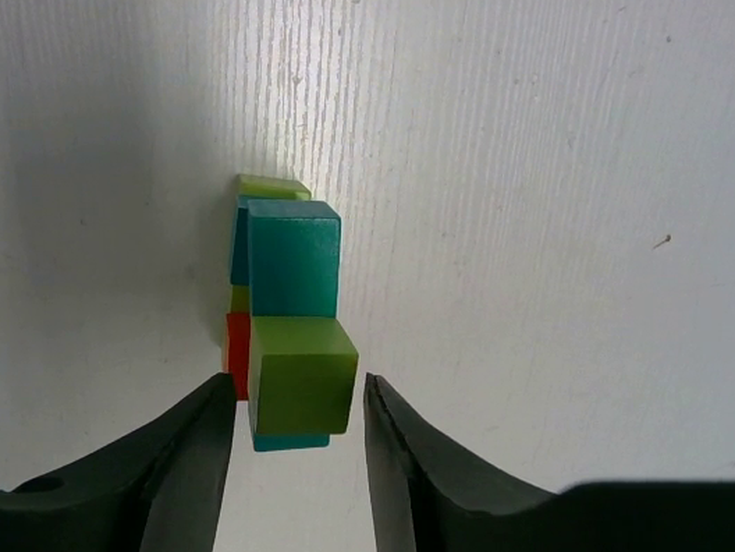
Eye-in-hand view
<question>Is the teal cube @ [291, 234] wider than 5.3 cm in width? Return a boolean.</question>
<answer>False</answer>
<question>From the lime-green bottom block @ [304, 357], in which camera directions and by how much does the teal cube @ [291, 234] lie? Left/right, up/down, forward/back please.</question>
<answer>Left by 0.4 cm / up by 3.2 cm / forward by 1.3 cm.</answer>
